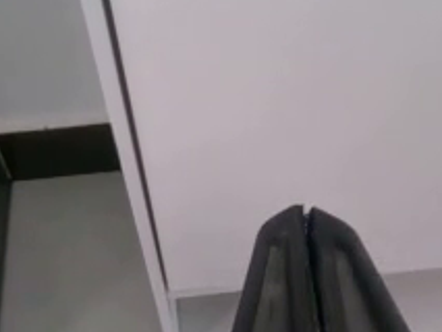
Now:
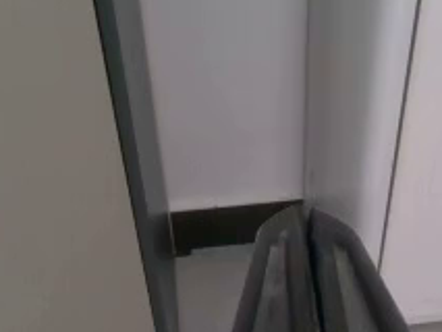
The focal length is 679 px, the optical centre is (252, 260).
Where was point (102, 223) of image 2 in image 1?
out of view
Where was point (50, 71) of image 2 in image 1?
out of view
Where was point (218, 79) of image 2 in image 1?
out of view
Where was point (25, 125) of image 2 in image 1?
out of view
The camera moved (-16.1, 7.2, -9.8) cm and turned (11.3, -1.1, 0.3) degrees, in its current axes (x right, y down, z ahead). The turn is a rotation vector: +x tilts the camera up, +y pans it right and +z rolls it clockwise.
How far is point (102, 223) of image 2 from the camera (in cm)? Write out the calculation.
Match in image 1: out of view, so can't triangulate
Depth by eye: about 49.5 cm
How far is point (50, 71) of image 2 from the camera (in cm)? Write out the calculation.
Match in image 1: out of view, so can't triangulate
Depth by eye: about 40.8 cm
